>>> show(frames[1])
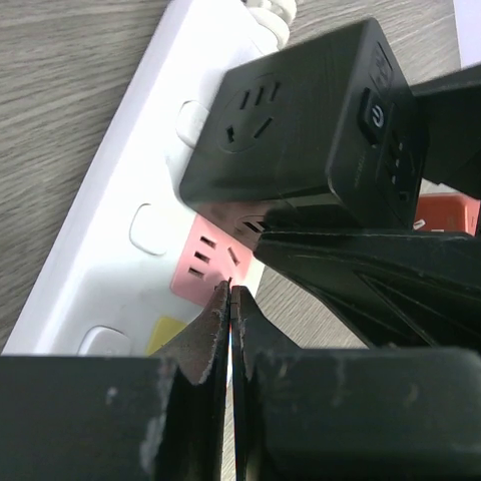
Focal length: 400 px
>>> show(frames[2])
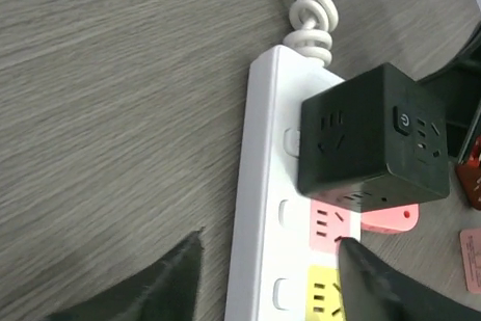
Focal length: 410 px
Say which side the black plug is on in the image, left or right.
right
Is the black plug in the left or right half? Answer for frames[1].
right
